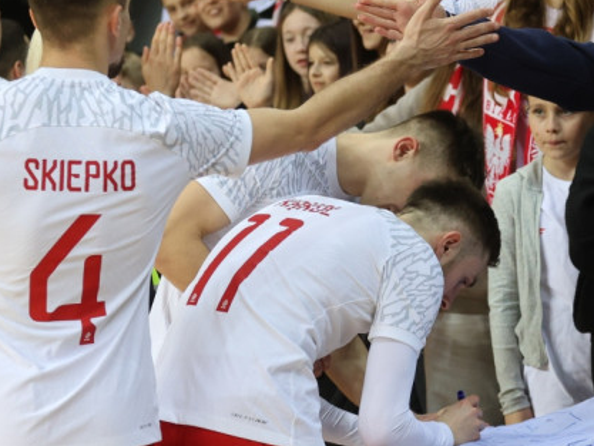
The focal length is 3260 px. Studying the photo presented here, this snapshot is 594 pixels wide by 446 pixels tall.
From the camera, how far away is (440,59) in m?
6.68

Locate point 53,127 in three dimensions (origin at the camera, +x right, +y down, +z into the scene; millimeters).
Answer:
(-442, -174, 5939)

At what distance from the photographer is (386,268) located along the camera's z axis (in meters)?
6.19

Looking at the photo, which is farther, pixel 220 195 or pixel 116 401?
pixel 220 195

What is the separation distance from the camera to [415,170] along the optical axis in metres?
7.52

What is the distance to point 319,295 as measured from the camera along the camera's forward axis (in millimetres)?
6175

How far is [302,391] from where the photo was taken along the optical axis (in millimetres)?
6128

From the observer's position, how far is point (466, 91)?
32.1 feet

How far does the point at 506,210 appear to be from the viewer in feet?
28.7

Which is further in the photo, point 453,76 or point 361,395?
point 453,76

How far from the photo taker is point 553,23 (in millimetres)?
9220

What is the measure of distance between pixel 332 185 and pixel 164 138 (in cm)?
169

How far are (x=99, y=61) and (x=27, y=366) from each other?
2.07 ft

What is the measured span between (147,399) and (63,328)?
21 cm

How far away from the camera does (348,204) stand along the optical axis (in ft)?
21.3

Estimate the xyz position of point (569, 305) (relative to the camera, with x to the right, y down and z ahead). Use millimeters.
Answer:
(702, 214, 8386)

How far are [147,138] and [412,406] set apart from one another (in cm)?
270

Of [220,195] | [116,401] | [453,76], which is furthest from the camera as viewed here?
[453,76]

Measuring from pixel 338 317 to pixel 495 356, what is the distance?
106 inches

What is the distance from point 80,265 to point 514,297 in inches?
113

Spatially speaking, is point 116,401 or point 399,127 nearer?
point 116,401

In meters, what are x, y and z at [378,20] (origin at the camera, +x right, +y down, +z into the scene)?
(0.17, -0.43, 6.90)

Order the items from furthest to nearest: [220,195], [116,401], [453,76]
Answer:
[453,76]
[220,195]
[116,401]
